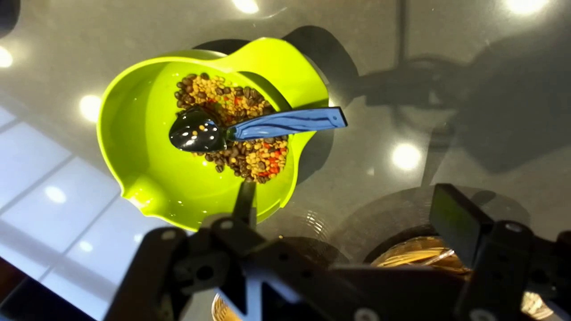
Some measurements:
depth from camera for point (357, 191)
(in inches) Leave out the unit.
16

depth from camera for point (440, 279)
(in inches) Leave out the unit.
4

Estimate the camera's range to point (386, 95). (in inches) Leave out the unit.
13

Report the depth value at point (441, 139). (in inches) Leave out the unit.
13

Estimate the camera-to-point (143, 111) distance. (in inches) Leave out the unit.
14

